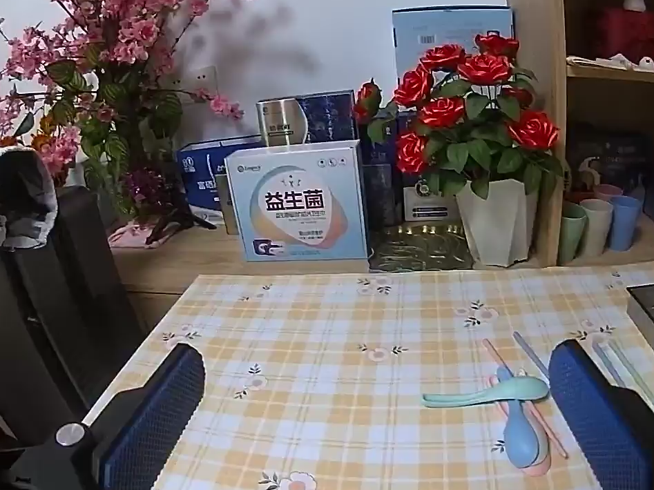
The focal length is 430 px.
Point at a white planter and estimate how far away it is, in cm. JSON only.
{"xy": [496, 223], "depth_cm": 73.5}
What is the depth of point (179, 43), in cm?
101.9
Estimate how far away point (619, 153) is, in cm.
89.8
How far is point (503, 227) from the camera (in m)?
0.736
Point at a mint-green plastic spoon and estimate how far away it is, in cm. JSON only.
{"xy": [527, 388], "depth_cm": 43.2}
